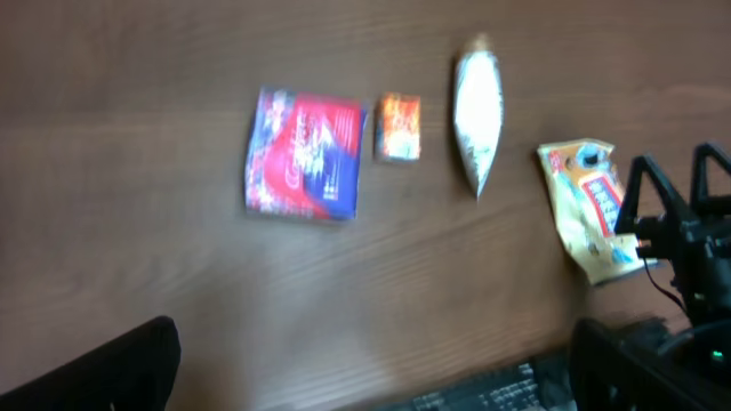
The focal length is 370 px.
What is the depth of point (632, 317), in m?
0.563
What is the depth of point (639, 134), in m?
0.624
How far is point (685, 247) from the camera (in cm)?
32.5
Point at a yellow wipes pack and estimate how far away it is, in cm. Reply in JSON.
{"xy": [587, 192], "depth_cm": 53.0}
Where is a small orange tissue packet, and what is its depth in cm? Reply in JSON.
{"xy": [400, 113], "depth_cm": 46.6}
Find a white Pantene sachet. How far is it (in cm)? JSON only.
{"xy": [478, 90], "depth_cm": 48.3}
